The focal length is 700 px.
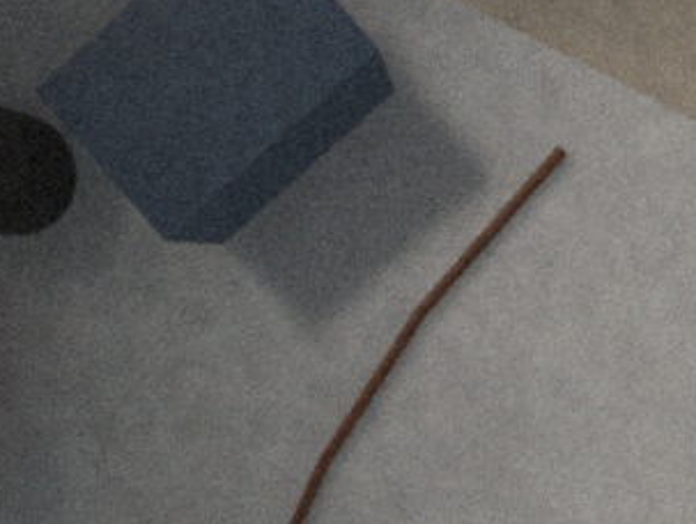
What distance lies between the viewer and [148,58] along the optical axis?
155 mm

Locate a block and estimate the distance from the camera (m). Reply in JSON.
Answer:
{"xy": [219, 81], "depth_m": 0.153}

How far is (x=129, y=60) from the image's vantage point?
156 mm

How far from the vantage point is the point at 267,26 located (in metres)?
0.151

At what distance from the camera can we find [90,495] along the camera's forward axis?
0.649 ft

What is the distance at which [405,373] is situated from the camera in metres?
0.184

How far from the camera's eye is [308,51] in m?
0.150

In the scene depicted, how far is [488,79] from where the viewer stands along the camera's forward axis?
180 millimetres

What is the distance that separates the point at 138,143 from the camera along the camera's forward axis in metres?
0.156

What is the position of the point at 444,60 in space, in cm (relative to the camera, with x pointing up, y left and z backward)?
(5.2, -2.6, -18.1)
